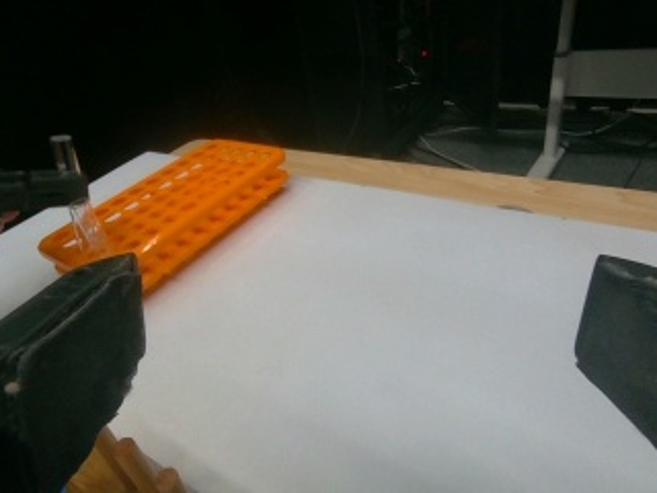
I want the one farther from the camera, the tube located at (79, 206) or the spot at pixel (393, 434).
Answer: The tube located at (79, 206)
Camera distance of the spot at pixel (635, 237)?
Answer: 0.355 m
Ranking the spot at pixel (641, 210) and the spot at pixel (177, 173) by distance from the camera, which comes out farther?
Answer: The spot at pixel (177, 173)
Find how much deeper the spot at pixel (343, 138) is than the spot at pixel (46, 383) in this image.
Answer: 1.630 m
